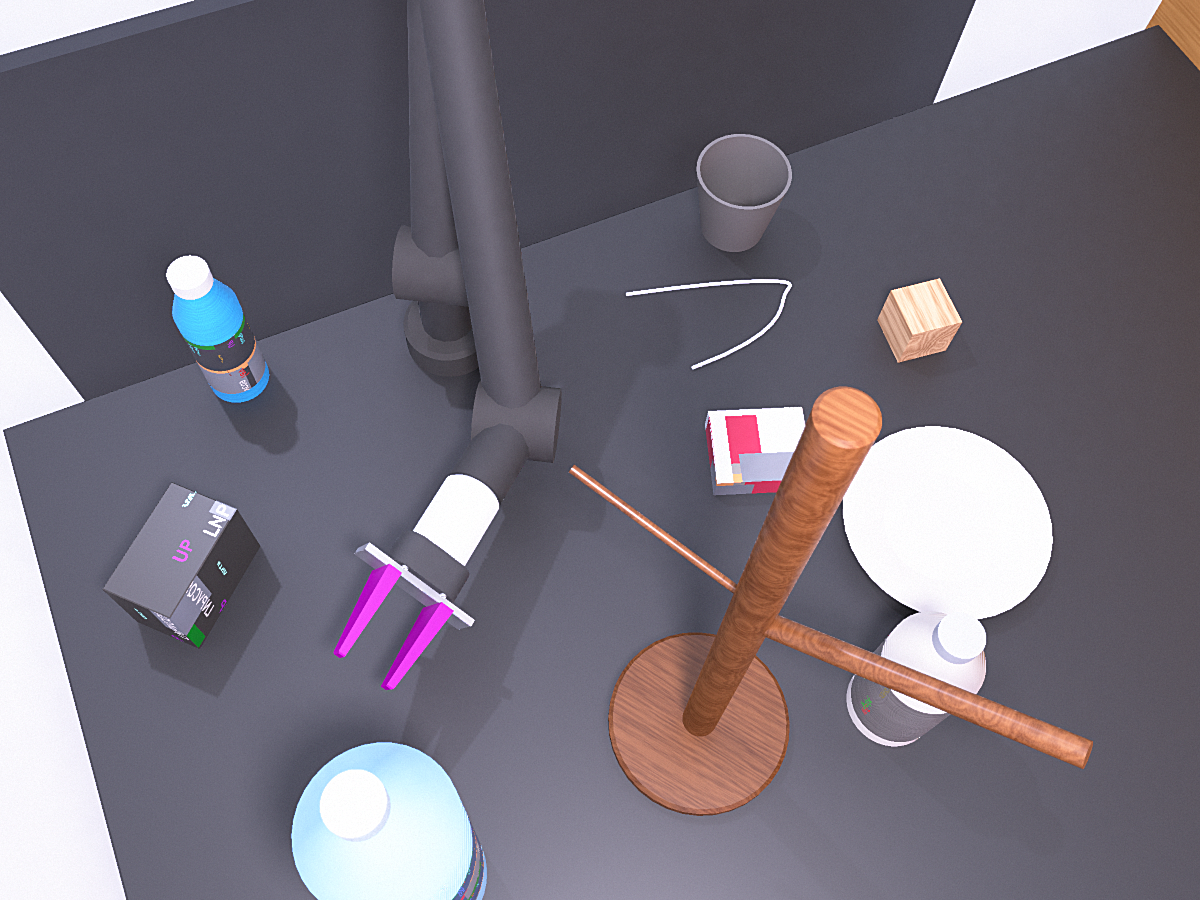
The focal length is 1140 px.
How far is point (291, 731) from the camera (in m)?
0.841
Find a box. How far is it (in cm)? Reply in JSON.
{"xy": [183, 565], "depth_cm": 81.5}
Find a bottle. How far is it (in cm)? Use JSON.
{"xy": [925, 653], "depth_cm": 73.1}
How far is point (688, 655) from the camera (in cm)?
86.3
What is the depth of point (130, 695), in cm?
84.9
